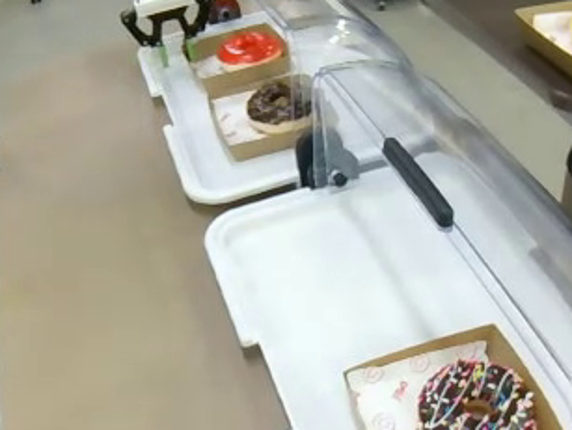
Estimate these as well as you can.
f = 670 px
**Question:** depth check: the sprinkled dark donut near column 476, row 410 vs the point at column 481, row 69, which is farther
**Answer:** the point at column 481, row 69

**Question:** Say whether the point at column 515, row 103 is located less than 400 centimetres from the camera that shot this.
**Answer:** yes

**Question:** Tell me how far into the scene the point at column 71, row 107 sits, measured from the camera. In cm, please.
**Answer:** 99.6 centimetres

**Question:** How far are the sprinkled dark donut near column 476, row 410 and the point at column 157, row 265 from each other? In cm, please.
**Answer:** 36.9 centimetres

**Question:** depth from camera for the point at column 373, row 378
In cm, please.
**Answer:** 53.0 centimetres

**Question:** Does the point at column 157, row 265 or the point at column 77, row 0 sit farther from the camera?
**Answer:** the point at column 77, row 0

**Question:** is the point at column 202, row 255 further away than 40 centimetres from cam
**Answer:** yes

